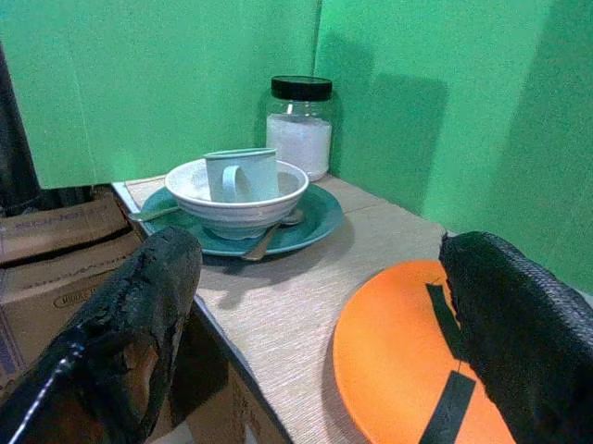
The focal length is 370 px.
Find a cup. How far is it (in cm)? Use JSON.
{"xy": [242, 175], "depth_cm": 37.9}
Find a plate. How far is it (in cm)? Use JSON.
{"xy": [324, 216], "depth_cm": 43.5}
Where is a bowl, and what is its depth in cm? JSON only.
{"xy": [233, 221], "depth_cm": 36.7}
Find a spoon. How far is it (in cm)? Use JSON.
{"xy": [252, 256], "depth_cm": 33.1}
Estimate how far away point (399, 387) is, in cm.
25.3
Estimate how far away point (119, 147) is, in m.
0.557
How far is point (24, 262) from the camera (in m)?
0.707
